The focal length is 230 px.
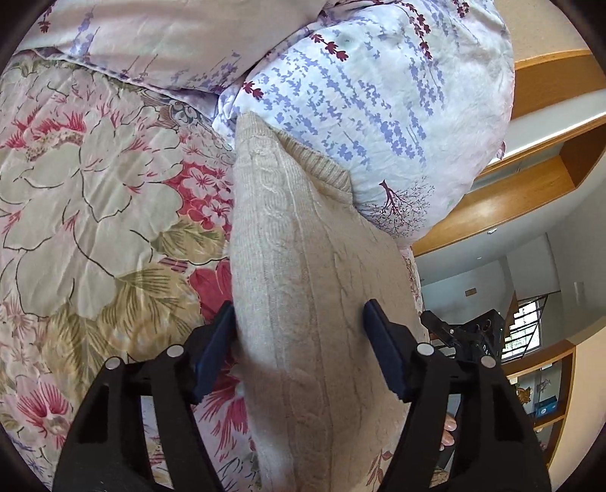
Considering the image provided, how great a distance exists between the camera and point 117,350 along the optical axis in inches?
2.58

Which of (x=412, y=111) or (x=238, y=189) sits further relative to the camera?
(x=412, y=111)

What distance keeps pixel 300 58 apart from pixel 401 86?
8.6cm

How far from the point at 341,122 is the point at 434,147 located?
0.121 meters

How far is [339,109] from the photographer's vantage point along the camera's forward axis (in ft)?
0.500

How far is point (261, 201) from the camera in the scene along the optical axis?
113 mm

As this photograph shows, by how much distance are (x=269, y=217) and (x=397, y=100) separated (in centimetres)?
15.4

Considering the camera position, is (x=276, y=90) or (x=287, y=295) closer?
(x=287, y=295)

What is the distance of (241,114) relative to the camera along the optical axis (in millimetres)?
147

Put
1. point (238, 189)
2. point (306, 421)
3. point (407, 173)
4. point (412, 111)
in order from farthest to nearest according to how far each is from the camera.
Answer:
point (407, 173)
point (412, 111)
point (238, 189)
point (306, 421)

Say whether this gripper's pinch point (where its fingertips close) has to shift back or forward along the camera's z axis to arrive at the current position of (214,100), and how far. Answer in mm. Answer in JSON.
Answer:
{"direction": "forward", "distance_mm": 25}

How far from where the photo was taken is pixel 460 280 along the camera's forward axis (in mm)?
4231

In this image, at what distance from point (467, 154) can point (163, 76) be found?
336 millimetres

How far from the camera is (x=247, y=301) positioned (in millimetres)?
97

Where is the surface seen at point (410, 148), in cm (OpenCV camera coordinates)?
(10.7, -9.7, 19.5)

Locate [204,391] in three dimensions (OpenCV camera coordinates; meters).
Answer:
(-0.033, 0.050, 0.064)

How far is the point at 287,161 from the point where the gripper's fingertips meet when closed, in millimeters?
87

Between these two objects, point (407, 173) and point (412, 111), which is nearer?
point (412, 111)

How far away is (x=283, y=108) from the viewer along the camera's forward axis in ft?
0.482

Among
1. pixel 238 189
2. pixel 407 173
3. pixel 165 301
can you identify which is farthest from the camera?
pixel 407 173

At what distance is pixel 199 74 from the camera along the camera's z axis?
0.375 feet

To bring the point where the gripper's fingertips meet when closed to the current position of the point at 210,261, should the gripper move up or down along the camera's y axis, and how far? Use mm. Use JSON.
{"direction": "up", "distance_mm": 27}

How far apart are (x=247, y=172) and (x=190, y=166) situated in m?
0.043

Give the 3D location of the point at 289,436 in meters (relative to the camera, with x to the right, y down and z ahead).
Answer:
(-0.005, 0.076, 0.071)

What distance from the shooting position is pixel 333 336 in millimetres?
98

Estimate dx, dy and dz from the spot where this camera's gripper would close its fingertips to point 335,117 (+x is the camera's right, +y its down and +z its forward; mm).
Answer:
(26, -134, 27)

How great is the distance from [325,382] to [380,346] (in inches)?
1.12
